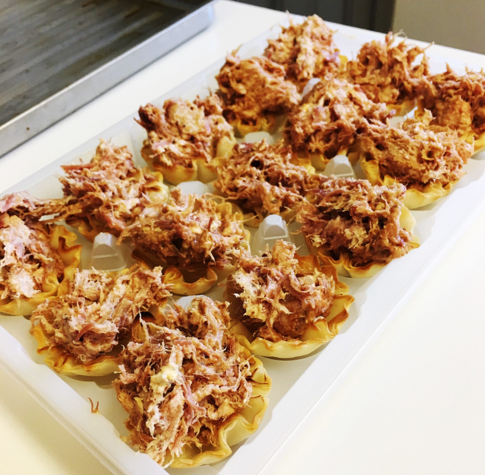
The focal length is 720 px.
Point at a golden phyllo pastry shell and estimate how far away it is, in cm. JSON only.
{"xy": [233, 422], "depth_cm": 20.3}
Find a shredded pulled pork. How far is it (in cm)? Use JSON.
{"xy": [183, 381], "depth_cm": 19.8}
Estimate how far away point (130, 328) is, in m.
0.232
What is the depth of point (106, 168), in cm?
27.6
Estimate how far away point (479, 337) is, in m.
0.237
